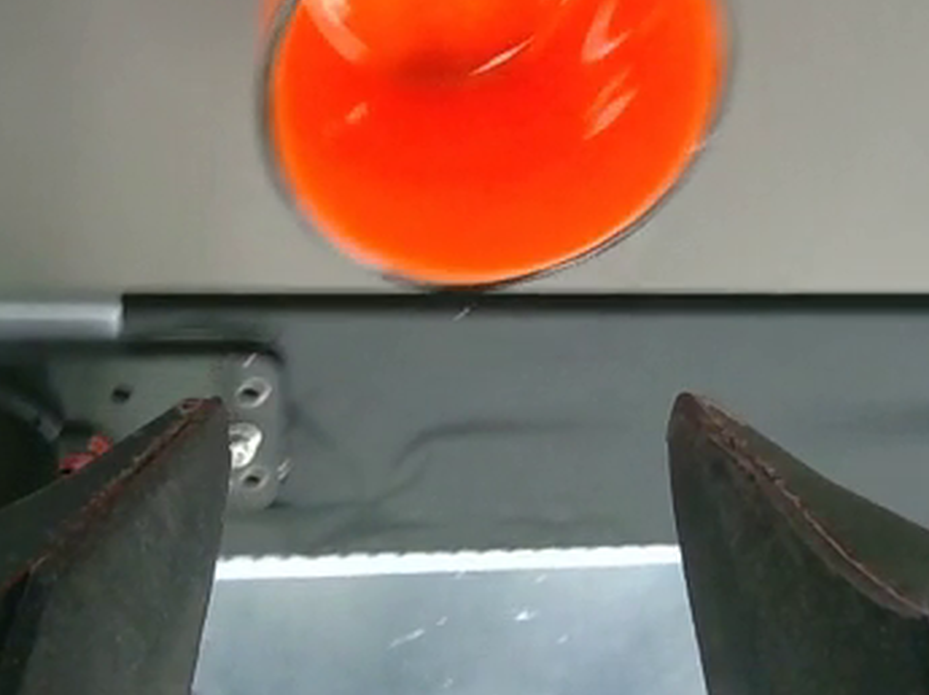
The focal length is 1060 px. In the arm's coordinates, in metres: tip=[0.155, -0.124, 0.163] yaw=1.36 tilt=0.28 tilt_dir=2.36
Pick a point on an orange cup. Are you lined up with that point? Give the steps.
Orange cup: pixel (494, 71)
Where the gripper would land: (362, 22)
Offset right in the picture ≈ 0.034 m
Offset up in the picture ≈ -0.014 m
Picture right, in the arm's axes = (cos(yaw), sin(yaw)) = (cos(1.36), sin(1.36)) = (0.209, 0.978)
Picture up, in the arm's axes = (-sin(yaw), cos(yaw)) = (-0.978, 0.209)
Move = offset right * picture right + offset up * picture up = 0.034 * (0.209, 0.978) + (-0.014) * (-0.978, 0.209) = (0.021, 0.030) m
Goal = tip + move = (0.155, -0.124) + (0.021, 0.030) = (0.176, -0.094) m
Length of the move = sqrt(0.021^2 + 0.030^2) = 0.037 m
Lined up (within 0.02 m)? 0.037 >= 0.02, so no
